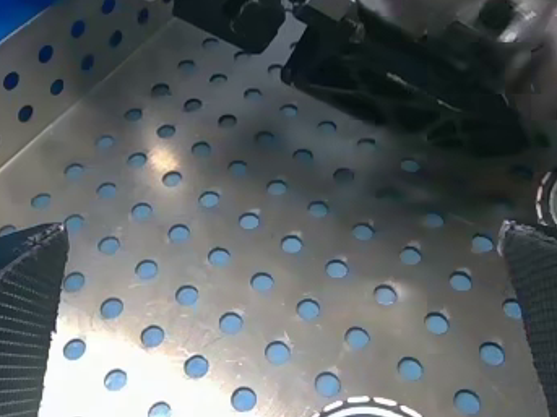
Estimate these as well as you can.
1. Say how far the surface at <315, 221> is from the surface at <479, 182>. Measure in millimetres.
54 mm
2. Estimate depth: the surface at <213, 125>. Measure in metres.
0.226 m
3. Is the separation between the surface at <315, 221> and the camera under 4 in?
no
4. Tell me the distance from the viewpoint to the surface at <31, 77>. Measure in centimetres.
20.8 cm
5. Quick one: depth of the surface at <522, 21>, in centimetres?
17.8 cm
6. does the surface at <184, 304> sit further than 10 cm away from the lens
yes
